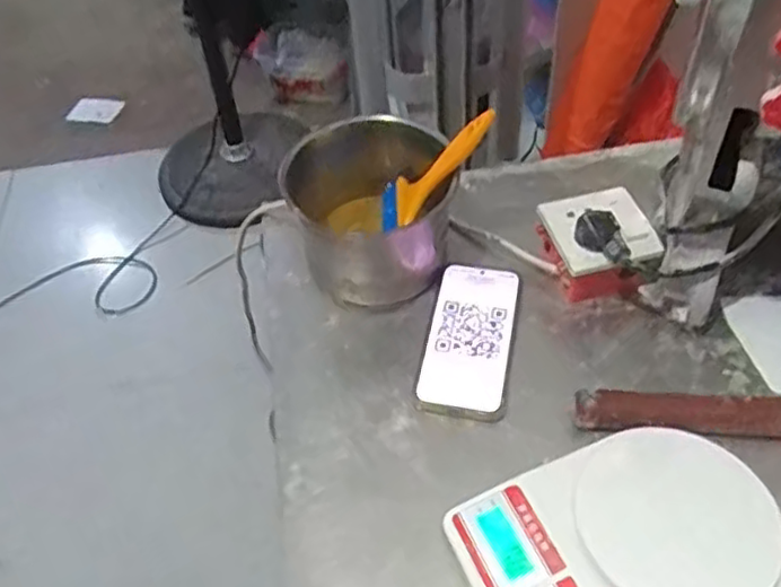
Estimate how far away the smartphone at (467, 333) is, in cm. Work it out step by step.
Opposite edges: (476, 266), (457, 416)
Physical span across the view ≈ 13.4 cm
Apparent span = √((476 - 457)² + (416 - 266)²) = 151 px
Focal length ≈ 750 px
Depth = focal length · physical span / apparent span = 750 · 13.4 / 151 = 66.6 cm
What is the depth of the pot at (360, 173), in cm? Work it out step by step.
Opposite edges: (368, 115), (368, 307)
Physical span across the view ≈ 17.7 cm
Apparent span = 307 - 115 = 192 px
Depth = focal length · physical span / apparent span = 750 · 17.7 / 192 = 69.1 cm
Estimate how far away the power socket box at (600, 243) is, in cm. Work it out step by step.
Opposite edges: (547, 257), (656, 233)
Physical span across the view ≈ 10.3 cm
Apparent span = √((656 - 547)² + (257 - 233)²) = 112 px
Depth = focal length · physical span / apparent span = 750 · 10.3 / 112 = 69.0 cm
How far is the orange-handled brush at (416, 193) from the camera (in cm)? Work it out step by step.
Opposite edges: (488, 109), (382, 230)
Physical span across the view ≈ 14.5 cm
Apparent span = √((488 - 382)² + (230 - 109)²) = 161 px
Depth = focal length · physical span / apparent span = 750 · 14.5 / 161 = 67.5 cm
